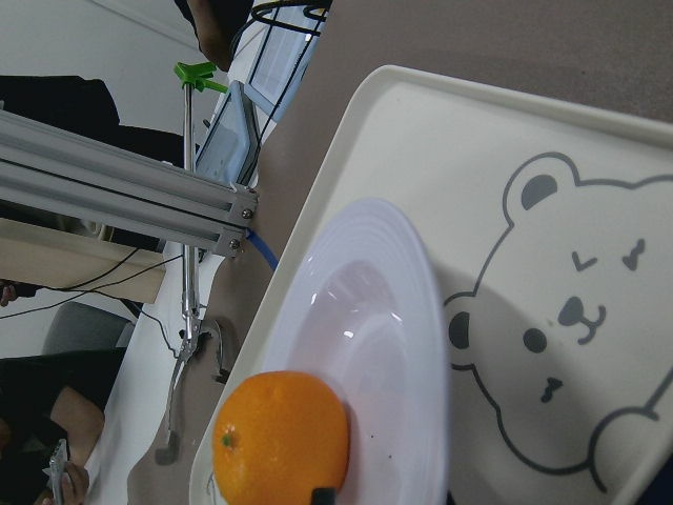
Find the distance between the spot at (566, 245) and the spot at (536, 72).
[a] 27 mm [b] 49 mm [c] 87 mm
Answer:
[c]
Find the depth of the spot at (566, 245).
[a] 190 mm [b] 376 mm [c] 48 mm [d] 96 mm
Answer:
[a]
Farther one, the spot at (632, 389) or the spot at (235, 196)?
[a] the spot at (235, 196) [b] the spot at (632, 389)
Answer:
[a]
Camera-to-spot at (506, 197) range?
[a] 322 mm [b] 220 mm
Answer:
[b]
the depth at the spot at (312, 62)?
[a] 437 mm [b] 744 mm
Answer:
[a]
